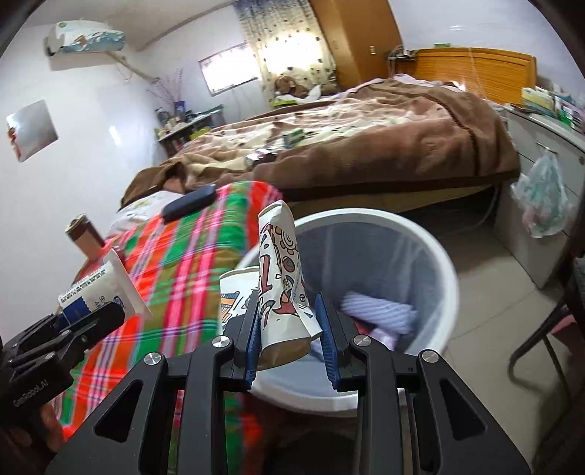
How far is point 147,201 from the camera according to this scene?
830 millimetres

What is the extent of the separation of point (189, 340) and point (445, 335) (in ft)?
0.788

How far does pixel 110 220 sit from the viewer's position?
1.320 m

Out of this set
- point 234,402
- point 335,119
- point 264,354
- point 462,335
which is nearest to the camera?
point 264,354

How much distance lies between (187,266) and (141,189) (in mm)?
881

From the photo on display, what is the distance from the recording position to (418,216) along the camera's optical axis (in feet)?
3.171

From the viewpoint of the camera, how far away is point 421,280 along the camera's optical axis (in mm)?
234

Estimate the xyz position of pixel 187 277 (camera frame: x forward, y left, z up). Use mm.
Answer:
(286, 142, -55)

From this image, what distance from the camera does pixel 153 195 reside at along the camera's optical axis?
0.880 metres

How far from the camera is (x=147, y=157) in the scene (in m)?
1.872

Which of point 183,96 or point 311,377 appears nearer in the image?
point 311,377

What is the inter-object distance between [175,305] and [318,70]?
271.3 cm

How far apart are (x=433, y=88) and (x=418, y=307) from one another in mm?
1116

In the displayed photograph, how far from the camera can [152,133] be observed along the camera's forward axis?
1.994 meters

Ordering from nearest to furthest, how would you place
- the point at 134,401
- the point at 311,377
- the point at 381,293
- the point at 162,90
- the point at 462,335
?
the point at 134,401 → the point at 311,377 → the point at 381,293 → the point at 462,335 → the point at 162,90

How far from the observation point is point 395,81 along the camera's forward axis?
4.201 feet

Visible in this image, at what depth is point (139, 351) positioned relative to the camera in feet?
0.678

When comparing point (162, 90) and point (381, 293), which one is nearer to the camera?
point (381, 293)

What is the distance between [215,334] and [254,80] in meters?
2.776

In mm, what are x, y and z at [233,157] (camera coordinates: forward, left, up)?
(929, 256, 347)

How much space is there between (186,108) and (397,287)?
9.667 ft

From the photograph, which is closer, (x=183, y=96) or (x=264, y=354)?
(x=264, y=354)

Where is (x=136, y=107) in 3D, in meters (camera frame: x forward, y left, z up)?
(1.711, 1.637, 1.401)
